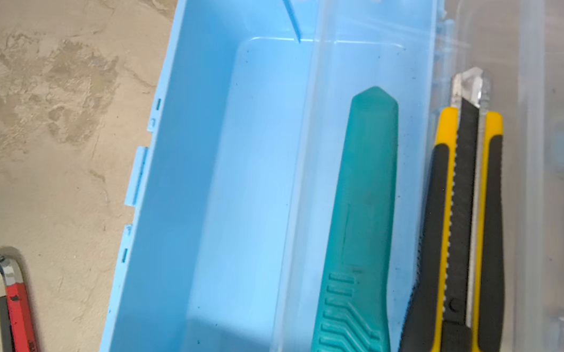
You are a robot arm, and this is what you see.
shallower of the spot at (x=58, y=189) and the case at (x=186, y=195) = case at (x=186, y=195)
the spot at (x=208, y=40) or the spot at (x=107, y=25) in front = spot at (x=208, y=40)
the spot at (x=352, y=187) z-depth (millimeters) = 163
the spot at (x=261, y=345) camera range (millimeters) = 242
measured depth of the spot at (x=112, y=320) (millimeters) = 196
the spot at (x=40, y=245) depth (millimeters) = 311
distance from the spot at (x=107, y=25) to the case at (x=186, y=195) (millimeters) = 188
